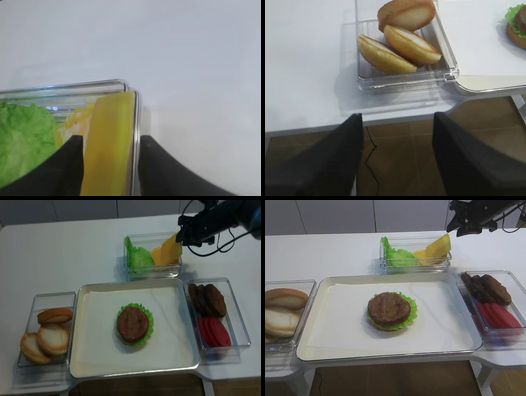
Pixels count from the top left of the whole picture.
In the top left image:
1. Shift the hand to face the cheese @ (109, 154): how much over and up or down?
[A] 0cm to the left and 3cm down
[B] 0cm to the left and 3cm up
[A] 0cm to the left and 3cm down
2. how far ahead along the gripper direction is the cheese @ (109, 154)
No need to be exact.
4cm.
